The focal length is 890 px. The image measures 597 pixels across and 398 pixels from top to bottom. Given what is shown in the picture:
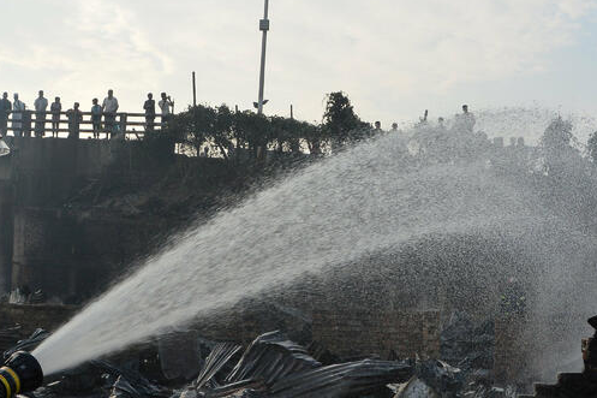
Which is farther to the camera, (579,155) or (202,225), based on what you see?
(202,225)

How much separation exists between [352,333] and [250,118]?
1241cm

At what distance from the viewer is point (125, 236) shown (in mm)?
26740

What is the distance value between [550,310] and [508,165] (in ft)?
9.18

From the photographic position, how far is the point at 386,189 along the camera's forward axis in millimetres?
16564

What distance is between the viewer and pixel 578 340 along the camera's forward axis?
14.5m

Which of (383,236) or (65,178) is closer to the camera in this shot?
(383,236)

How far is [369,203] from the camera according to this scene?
16.4m

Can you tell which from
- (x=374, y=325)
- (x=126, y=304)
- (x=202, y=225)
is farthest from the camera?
(x=202, y=225)

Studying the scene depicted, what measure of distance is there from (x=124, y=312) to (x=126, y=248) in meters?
17.3

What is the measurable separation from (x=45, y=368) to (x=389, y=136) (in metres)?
16.4

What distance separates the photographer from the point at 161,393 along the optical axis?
1266 cm

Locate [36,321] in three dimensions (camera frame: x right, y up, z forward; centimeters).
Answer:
(-522, -245, 1797)

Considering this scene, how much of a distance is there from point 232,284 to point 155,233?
1352cm

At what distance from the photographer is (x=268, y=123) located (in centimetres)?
2826

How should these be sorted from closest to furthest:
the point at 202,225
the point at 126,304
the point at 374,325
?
the point at 126,304 → the point at 374,325 → the point at 202,225

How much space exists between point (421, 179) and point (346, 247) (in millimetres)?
2045

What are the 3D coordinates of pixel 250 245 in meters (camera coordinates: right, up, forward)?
(-0.81, -0.79, 15.06)

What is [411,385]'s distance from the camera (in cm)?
492

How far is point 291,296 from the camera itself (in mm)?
18072

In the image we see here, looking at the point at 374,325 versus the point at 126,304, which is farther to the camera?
the point at 374,325

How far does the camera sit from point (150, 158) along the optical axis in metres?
28.9

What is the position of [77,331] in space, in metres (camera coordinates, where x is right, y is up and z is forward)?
(-1.80, -1.08, 7.32)
